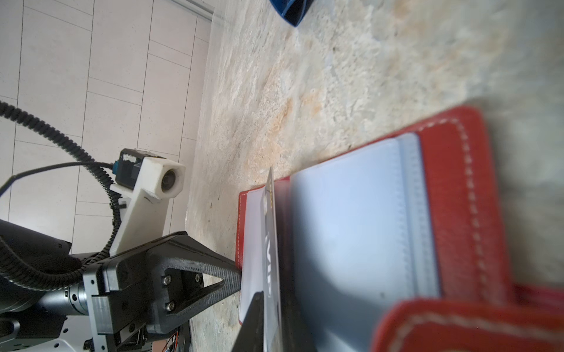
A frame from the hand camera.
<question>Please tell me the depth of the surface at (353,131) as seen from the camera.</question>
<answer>roughly 8.8 cm</answer>
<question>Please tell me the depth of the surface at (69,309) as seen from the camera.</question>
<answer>roughly 18.4 cm</answer>
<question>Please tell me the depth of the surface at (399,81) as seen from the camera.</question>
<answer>roughly 7.2 cm</answer>
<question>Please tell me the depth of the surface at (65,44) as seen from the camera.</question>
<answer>roughly 54.5 cm</answer>
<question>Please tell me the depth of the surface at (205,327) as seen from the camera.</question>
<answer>roughly 27.9 cm</answer>
